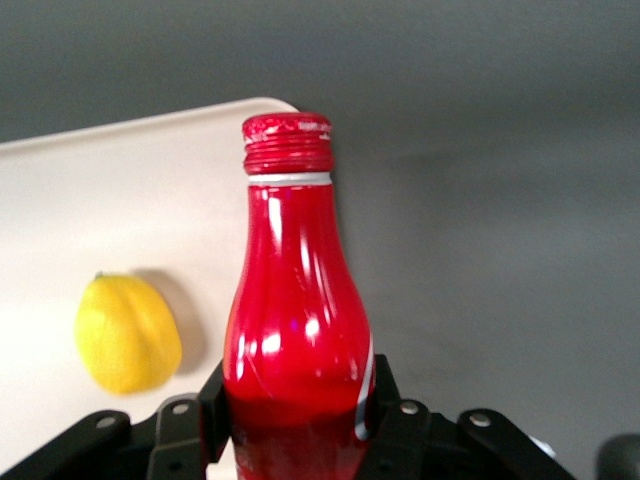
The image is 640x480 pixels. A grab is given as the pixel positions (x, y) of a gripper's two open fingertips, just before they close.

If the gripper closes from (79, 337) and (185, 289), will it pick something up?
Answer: Yes

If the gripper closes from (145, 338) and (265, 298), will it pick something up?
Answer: No

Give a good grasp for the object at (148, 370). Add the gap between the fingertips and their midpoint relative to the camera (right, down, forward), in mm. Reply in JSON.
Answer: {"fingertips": [[87, 277], [183, 377]], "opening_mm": 90, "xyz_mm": [-124, 58, 251]}

